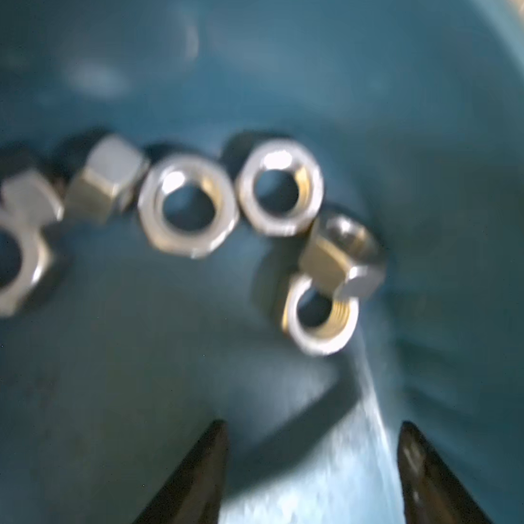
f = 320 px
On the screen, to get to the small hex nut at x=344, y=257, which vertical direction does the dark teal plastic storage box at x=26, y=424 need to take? up
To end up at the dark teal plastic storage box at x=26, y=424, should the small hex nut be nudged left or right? left
